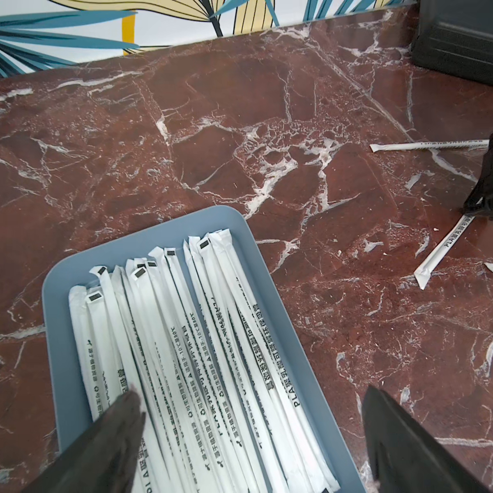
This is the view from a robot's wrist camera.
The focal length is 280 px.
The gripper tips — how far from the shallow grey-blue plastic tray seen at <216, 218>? 0.206m in a straight line.
